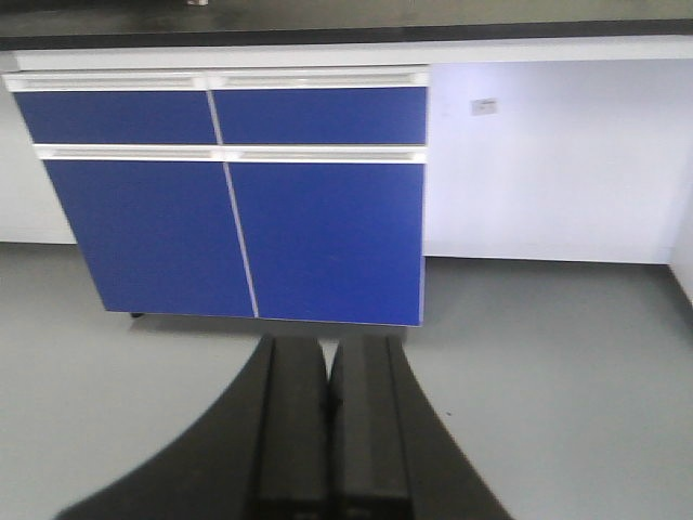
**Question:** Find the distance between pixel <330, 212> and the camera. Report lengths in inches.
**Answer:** about 41.5in

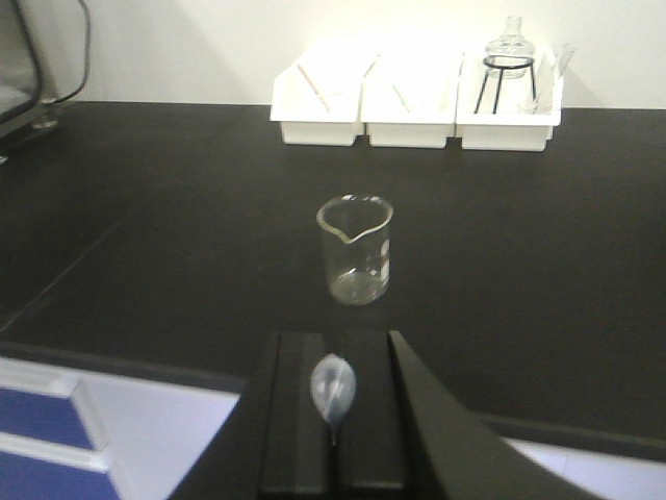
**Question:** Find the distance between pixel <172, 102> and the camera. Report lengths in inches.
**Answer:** about 47.1in

